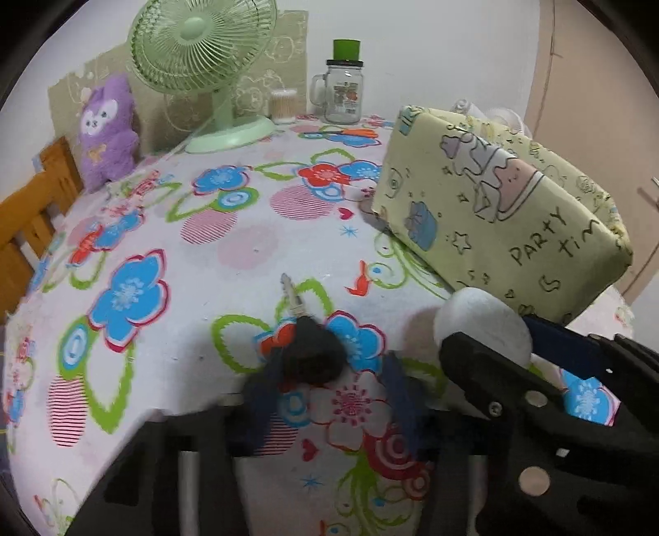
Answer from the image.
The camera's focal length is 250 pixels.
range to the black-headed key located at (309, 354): 11 centimeters
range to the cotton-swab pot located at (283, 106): 40 centimeters
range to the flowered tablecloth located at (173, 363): 12 centimeters
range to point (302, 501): 8 centimeters
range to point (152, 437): 5 centimeters
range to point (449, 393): 12 centimeters
